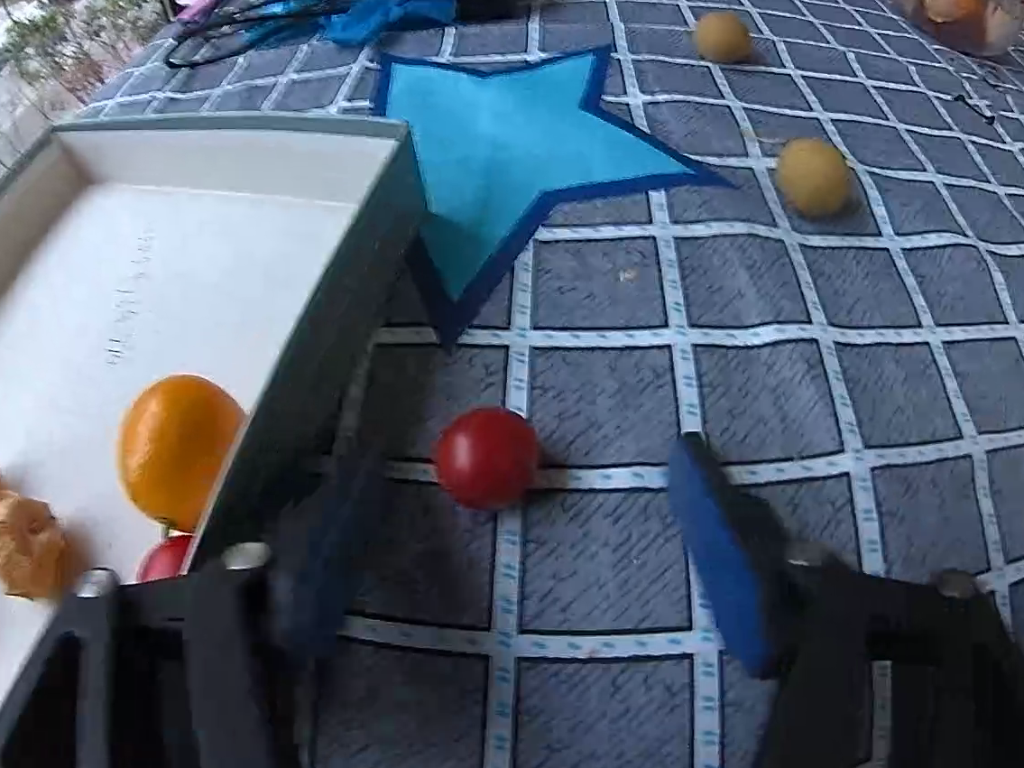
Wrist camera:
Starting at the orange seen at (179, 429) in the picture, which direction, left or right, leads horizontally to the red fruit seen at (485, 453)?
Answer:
right
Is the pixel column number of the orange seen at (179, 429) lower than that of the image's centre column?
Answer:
yes
